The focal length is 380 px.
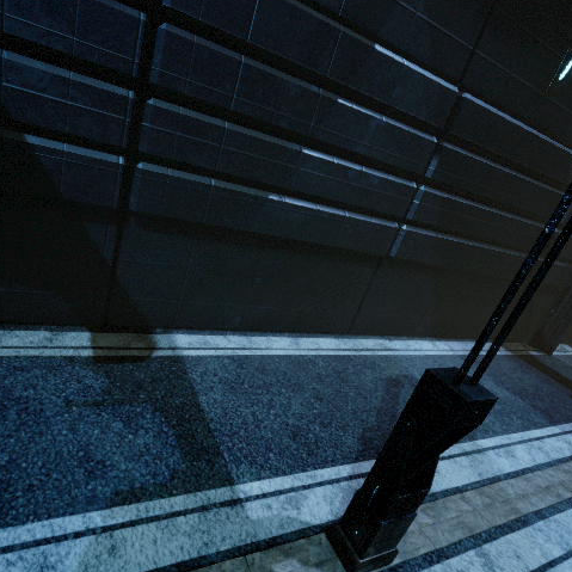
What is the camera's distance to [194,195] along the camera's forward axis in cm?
635

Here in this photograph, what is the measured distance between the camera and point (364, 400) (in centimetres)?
757

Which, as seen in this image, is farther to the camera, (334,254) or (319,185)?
(334,254)

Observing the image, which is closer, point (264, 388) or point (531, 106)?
point (264, 388)

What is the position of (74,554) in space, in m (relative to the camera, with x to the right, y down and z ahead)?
(-2.00, 2.55, 3.38)

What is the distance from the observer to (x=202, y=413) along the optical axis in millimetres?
5682

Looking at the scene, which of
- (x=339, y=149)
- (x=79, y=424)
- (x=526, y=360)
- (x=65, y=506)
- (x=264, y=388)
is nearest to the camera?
(x=65, y=506)

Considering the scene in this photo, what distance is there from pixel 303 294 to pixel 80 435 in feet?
17.9

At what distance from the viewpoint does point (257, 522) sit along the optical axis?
437cm

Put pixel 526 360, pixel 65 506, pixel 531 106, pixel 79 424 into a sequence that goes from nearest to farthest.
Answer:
1. pixel 65 506
2. pixel 79 424
3. pixel 531 106
4. pixel 526 360

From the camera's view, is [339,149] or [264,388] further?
[339,149]

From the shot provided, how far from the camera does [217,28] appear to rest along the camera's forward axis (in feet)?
18.0

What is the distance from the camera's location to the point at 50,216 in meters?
5.62

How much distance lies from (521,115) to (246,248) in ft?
23.7

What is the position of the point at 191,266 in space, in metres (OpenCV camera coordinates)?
(-1.81, -0.36, 7.15)

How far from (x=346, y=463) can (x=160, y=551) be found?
9.86 feet

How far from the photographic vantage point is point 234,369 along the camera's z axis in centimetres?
704

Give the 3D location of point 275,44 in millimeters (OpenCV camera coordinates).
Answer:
(-189, -3670, 5951)

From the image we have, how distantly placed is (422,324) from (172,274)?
7.67 metres

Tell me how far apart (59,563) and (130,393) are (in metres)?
2.47

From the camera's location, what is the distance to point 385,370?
9032 mm

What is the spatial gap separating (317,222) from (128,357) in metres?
4.41

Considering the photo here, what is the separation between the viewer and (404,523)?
416 cm
